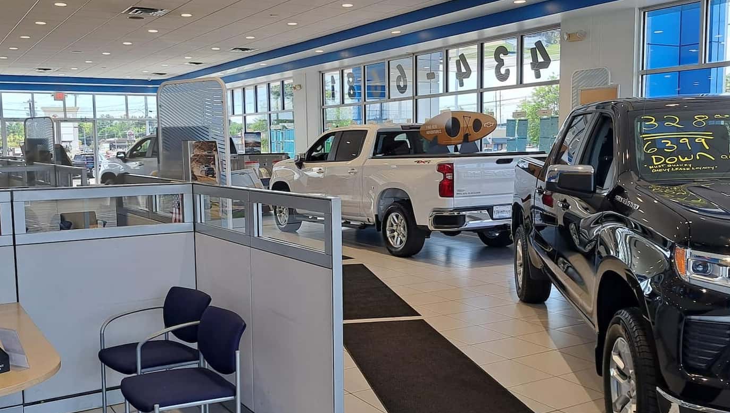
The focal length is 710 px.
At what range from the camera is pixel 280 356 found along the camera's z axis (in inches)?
140

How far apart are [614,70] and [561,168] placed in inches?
295

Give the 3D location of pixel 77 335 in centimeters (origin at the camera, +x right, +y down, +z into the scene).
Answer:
(-175, 78, 425)

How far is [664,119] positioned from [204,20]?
1075cm

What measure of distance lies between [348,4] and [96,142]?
15.7 feet

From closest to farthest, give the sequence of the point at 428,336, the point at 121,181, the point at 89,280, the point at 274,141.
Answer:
the point at 89,280
the point at 428,336
the point at 121,181
the point at 274,141

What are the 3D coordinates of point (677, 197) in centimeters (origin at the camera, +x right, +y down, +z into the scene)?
(137, -4, 320)

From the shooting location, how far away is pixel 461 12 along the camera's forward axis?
1188 centimetres

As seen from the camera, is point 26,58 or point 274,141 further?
point 274,141

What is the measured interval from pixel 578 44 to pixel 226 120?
7629mm

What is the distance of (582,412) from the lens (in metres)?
4.09

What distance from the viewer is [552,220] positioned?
482 centimetres

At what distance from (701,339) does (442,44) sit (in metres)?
12.2

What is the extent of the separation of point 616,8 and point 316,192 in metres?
5.04

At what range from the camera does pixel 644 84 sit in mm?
10536

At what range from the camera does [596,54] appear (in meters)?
10.9

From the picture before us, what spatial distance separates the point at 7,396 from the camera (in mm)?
4016

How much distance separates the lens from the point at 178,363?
391cm

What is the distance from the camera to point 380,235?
477 inches

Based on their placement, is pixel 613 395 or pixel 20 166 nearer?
pixel 613 395

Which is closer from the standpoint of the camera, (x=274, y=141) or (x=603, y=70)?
(x=603, y=70)

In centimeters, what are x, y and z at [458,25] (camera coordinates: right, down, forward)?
(166, -321, 1282)

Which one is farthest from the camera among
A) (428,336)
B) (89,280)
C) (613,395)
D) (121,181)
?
(121,181)
